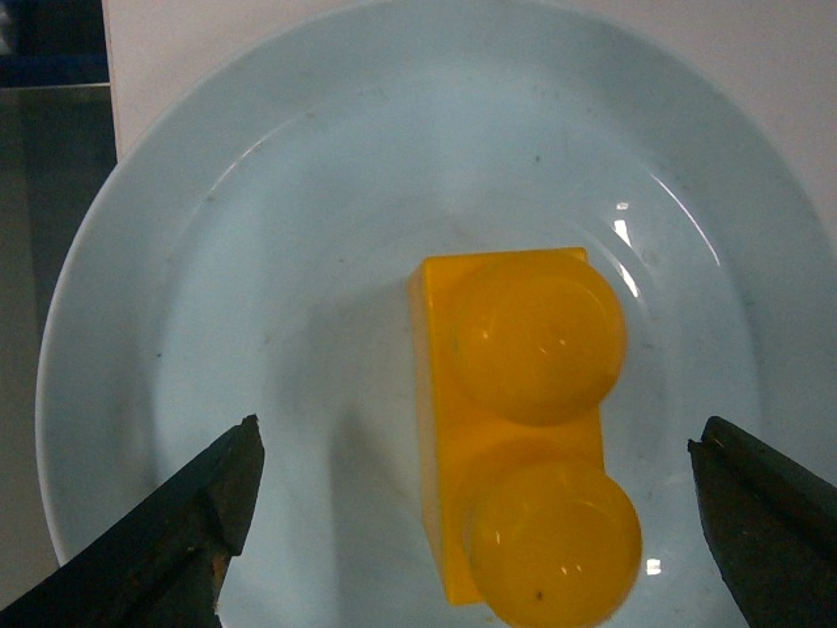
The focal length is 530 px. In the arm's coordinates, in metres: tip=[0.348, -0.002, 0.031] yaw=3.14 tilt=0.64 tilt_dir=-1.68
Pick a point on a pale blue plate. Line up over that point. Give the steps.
Pale blue plate: at (260, 237)
Spot straight below the gripper: (471, 448)
Offset right in the picture: about -0.044 m
Offset up in the picture: about 0.048 m
Picture right, in the arm's axes = (cos(yaw), sin(yaw)) = (cos(3.14), sin(3.14)) = (-1.000, 0.002)
Picture up, in the arm's axes = (-sin(yaw), cos(yaw)) = (-0.002, -1.000)
Move = offset right * picture right + offset up * picture up = -0.044 * (-1.000, 0.002) + 0.048 * (-0.002, -1.000) = (0.044, -0.048) m
Target = tip + move = (0.348, -0.002) + (0.044, -0.048) = (0.392, -0.050) m
Length of the move = sqrt(0.044^2 + (-0.048)^2) = 0.065 m
Lined up before the move (within 0.02 m)? 0.065 >= 0.02, so no
